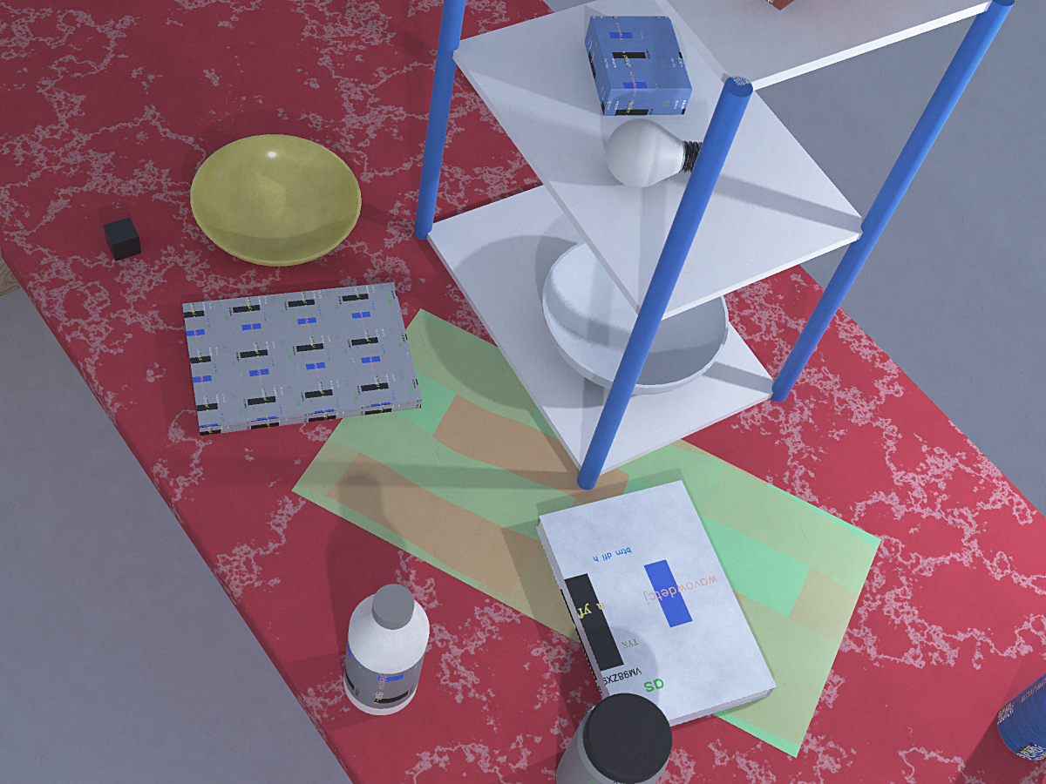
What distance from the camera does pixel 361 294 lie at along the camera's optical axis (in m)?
1.297

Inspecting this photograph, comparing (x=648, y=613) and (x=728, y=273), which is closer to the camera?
(x=728, y=273)

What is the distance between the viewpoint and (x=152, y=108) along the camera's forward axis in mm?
1401

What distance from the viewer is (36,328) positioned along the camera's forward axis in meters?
2.315

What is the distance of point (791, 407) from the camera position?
4.321 ft

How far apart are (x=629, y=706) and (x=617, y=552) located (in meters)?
0.200

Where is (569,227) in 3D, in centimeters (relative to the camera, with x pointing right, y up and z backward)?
(4.7, 16.6, -138.5)

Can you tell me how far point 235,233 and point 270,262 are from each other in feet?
0.262

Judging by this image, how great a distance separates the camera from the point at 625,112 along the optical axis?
113.8 centimetres

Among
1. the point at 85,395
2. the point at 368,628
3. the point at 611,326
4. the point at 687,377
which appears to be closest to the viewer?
the point at 368,628

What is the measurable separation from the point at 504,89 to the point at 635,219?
16.5 centimetres

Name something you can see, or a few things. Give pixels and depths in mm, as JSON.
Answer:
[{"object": "block", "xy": [122, 239], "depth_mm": 1276}, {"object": "bottle", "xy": [385, 651], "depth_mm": 999}]

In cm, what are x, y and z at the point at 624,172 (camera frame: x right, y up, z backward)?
(7.9, 17.2, -106.8)

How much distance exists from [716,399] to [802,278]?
0.643ft

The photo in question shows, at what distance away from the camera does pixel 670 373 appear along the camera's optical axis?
1292 mm

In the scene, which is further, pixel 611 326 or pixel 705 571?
pixel 611 326

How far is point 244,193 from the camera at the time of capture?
1352 mm

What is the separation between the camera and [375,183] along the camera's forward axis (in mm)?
1391
